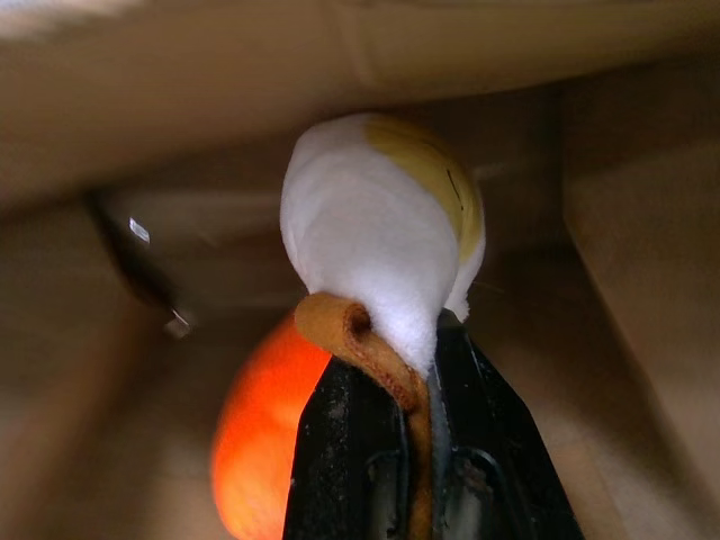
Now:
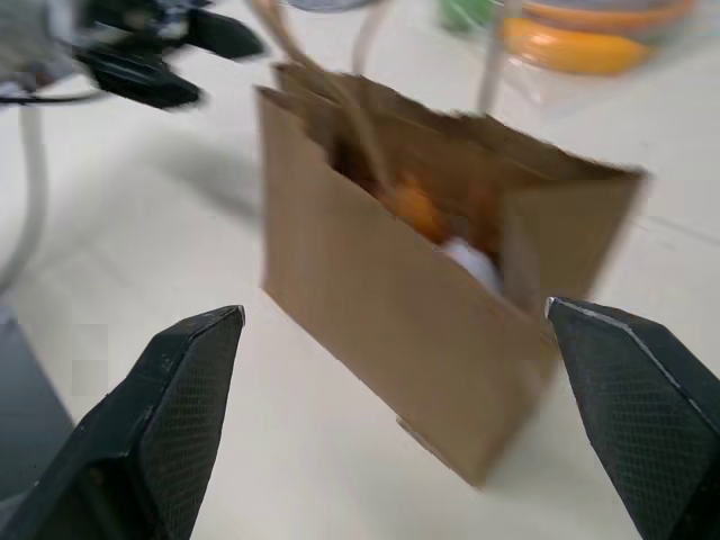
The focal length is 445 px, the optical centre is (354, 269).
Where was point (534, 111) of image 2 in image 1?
out of view
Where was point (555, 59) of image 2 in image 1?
out of view
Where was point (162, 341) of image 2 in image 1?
on the gripper
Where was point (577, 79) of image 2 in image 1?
out of view
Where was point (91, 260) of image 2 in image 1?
out of view
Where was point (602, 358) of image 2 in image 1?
on the gripper
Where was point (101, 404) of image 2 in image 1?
on the gripper
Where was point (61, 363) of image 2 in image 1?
out of view
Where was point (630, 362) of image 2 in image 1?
on the gripper
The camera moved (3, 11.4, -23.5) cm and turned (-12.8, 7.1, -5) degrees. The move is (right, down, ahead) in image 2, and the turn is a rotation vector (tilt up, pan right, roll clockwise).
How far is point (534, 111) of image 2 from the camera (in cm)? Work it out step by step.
In image 1: out of view, so can't triangulate
Depth ≈ 41.9 cm
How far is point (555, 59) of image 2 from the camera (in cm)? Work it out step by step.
In image 1: out of view, so can't triangulate
Depth ≈ 45.2 cm
